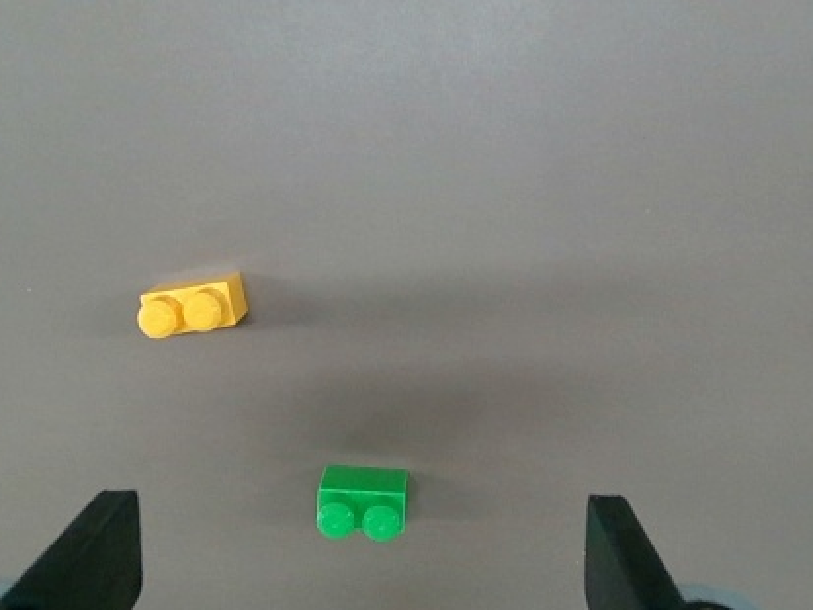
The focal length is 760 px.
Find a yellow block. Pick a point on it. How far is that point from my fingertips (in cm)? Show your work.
Where the fingertips would meet: at (367, 512), depth ≈ 16.4 cm
Yellow block: at (194, 305), depth ≈ 50.8 cm
Forward = object depth - fingertip depth = 50.8 - 16.4 = 34.4 cm
Right of the fingertips ≈ -13.7 cm
Down from the fingertips ≈ -0.8 cm
Straight-line distance = sqrt(forward^2 + right^2 + down^2) = sqrt(34.4^2 + (-13.7)^2 + (-0.8)^2) = 37.0 cm
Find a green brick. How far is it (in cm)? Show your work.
Pixel: (366, 499)
Edges: (317, 501), (404, 505)
Size in the image = sqrt((404 - 317)^2 + (505 - 501)^2) = 87 px
True size ≈ 6.2 cm
Distance from the camera = focal length * true size / size in the image = 760 * 6.2 / 87 = 54.2 cm
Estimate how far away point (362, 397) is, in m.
0.56
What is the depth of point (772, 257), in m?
0.54
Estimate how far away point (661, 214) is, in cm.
54.2
